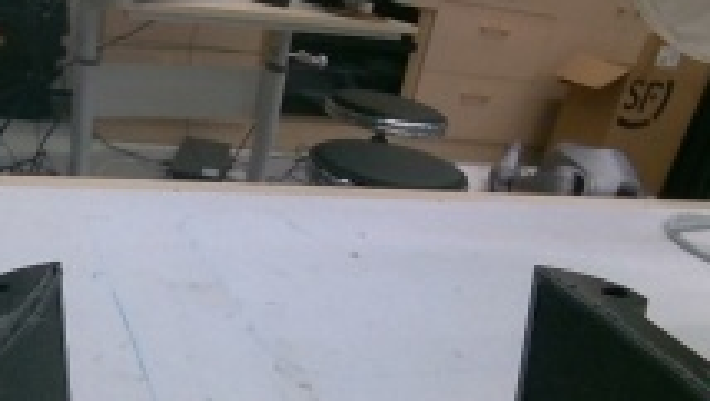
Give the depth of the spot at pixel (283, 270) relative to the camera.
0.373 m.

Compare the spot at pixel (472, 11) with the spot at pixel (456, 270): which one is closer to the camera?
The spot at pixel (456, 270).

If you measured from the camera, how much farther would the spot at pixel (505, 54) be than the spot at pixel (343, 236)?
2.803 m.

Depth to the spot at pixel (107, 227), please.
0.374 m.

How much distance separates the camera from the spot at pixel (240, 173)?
2.414 m.

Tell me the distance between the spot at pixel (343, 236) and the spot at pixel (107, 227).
0.139 m.

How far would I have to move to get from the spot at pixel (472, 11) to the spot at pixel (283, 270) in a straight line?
2.870 m.

